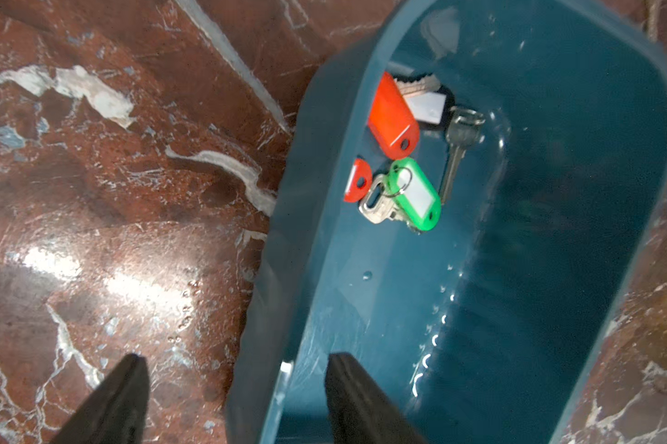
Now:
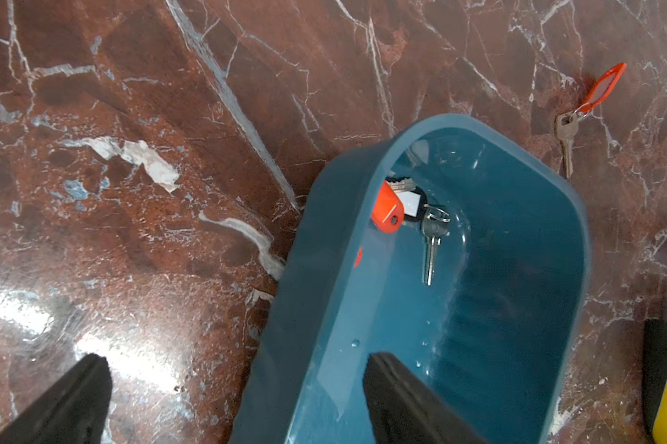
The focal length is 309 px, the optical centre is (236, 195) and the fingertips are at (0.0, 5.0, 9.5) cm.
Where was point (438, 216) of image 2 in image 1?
[469, 118]
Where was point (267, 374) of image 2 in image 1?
[257, 322]
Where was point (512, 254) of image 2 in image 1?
[564, 155]
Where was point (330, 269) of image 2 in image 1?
[317, 198]
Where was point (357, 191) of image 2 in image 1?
[346, 94]
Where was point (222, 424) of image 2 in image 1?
[225, 367]
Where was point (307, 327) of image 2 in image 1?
[290, 271]
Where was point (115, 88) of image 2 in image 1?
out of view
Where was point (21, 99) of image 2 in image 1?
out of view
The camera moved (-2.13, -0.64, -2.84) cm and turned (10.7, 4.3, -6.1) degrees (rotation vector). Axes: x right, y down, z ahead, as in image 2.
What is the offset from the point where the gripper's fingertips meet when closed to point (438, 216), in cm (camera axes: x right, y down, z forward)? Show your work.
In image 1: (469, 118)
Lens distortion: small, but non-square pixels can throw off triangulation
Depth by eye ≈ 21.7 cm
Right of the camera ≈ 14.3 cm
Down from the camera ≈ 1.3 cm
Offset = (right, down, depth) - fingertips = (14.3, 1.3, 21.7) - (0.0, 5.0, 9.5) = (14.3, -3.7, 12.2) cm
Between the fingers? no
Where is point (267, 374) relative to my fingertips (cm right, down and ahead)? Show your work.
In image 1: (257, 322)
Lens distortion: small
With the camera's turn undone = (257, 322) rotated by (-10.7, -4.3, 6.1) degrees = (216, 396)
Shift in x = 216 - 267 = -51 px
Pixels from centre = 216 - 236 = -20 px
Depth = (focal length × move right - pixels from centre × move ahead) / shift = (309 × (-2.13) - (-20) × (-2.84)) / (-51) = (-658.17 - 56.8) / (-51) = -714.97 / (-51) = 14.0 cm
Right of the camera ≈ 1.4 cm
Down from the camera ≈ 7.6 cm
Offset = (right, down, depth) - fingertips = (1.4, 7.6, 14.0) - (0.0, 5.0, 9.5) = (1.4, 2.6, 4.5) cm
Between the fingers? no
